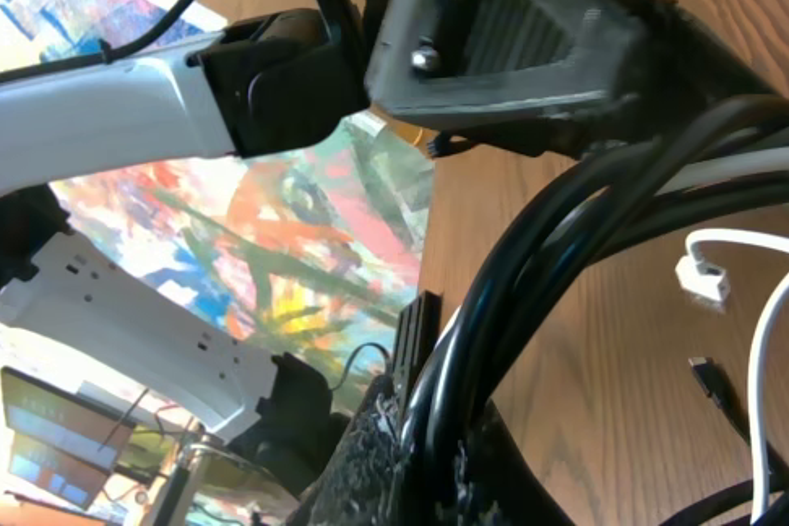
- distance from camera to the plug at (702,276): 319 mm
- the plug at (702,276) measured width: 24 mm
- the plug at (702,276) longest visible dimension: 36 mm
